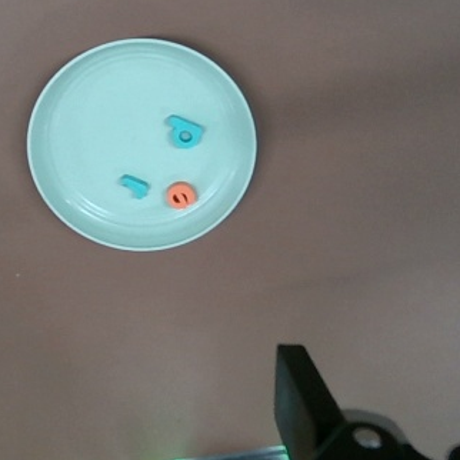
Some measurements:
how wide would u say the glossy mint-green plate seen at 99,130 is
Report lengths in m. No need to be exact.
0.20
